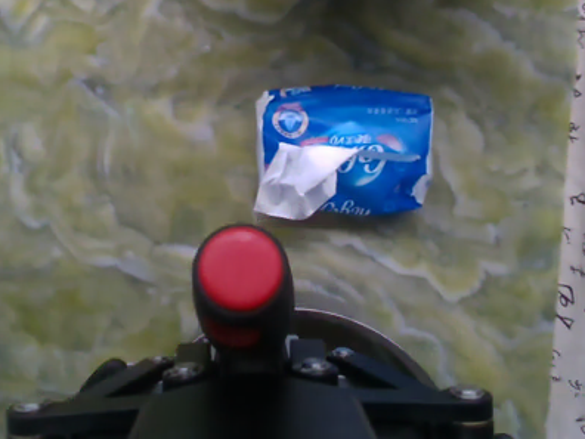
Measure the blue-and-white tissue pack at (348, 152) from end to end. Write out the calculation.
Physical size ~ 14.1 cm
Endpoints: (257, 150), (429, 155)
Apparent size = sqrt((429 - 257)**2 + (155 - 150)**2) = 172 px
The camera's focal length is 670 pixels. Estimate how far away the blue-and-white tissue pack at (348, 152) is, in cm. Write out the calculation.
Distance from the camera = focal length * physical size / apparent size = 670 * 14.1 / 172 = 54.9 cm
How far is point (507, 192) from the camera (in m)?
0.58
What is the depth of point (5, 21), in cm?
62.0
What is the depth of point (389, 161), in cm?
54.3
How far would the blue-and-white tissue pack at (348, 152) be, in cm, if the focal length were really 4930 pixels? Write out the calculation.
Distance from the camera = focal length * physical size / apparent size = 4930 * 14.1 / 172 = 404.1 cm
